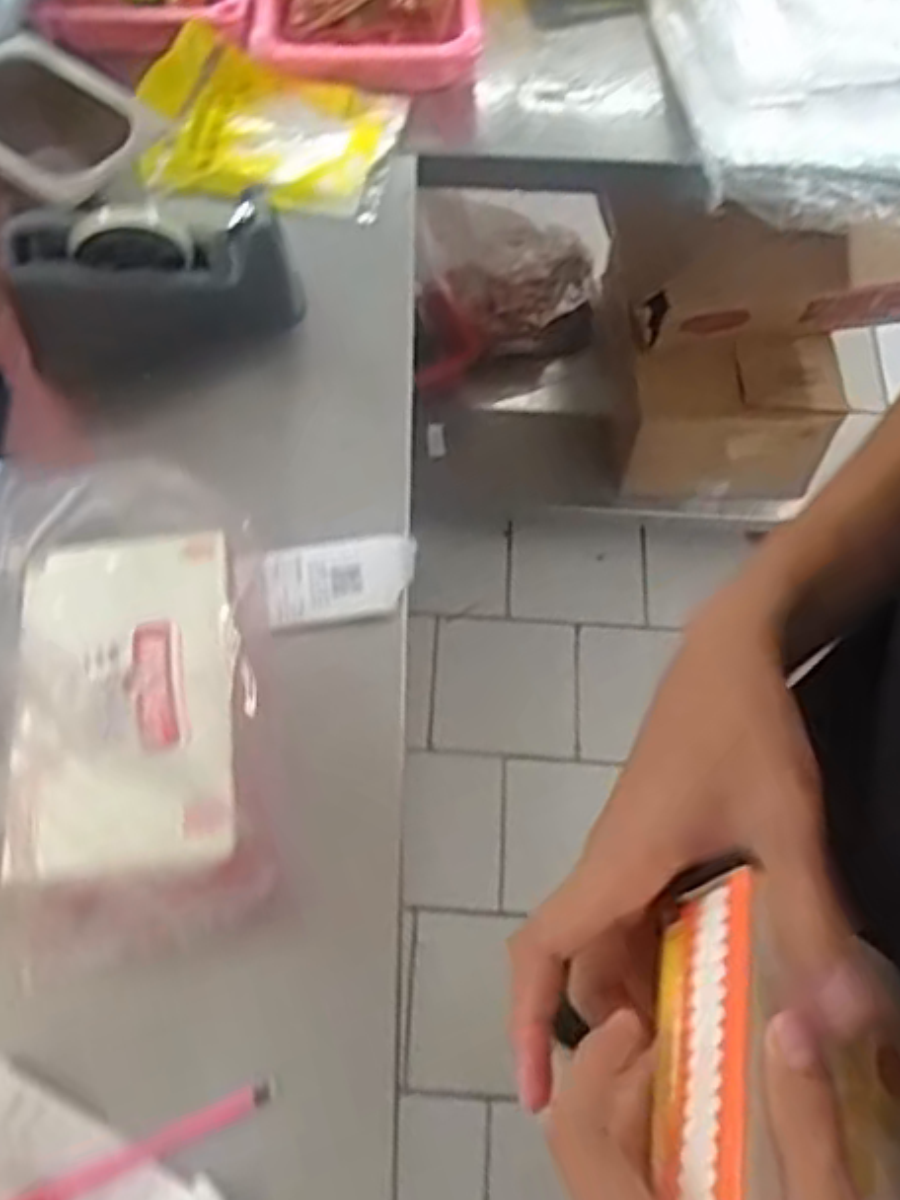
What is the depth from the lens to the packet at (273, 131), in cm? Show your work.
Edges: (136, 86), (381, 179)
True span across the view ≈ 21.3 cm
Apparent span = √((381 − 136)² + (179 − 86)²) = 262 px
Focal length ≈ 1120 px
Distance = focal length × true span / apparent span = 1120 × 21.3 / 262 = 91.1 cm
